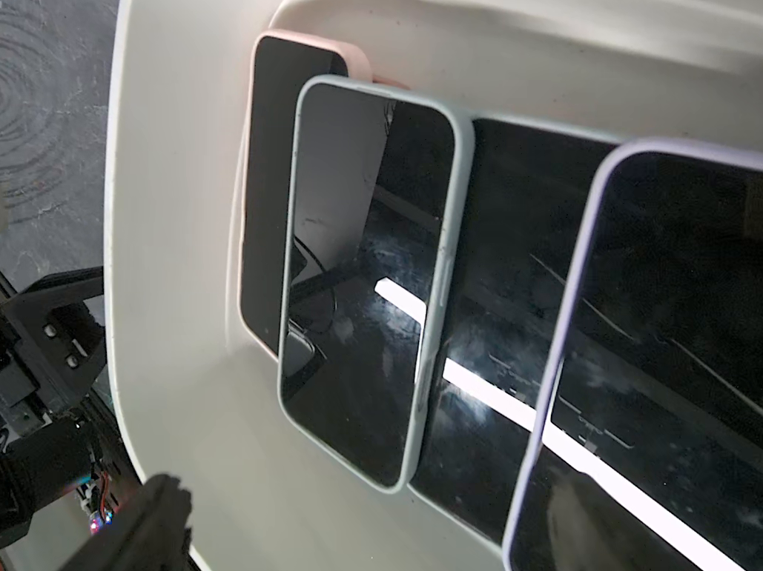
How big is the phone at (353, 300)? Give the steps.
Real span ~ 14.8 cm
Edges: (327, 450), (392, 87)
Apparent span = sqrt((392 - 327)**2 + (450 - 87)**2) = 369 px
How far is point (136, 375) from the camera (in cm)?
27.1
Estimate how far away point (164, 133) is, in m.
0.238
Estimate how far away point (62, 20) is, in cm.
40.5
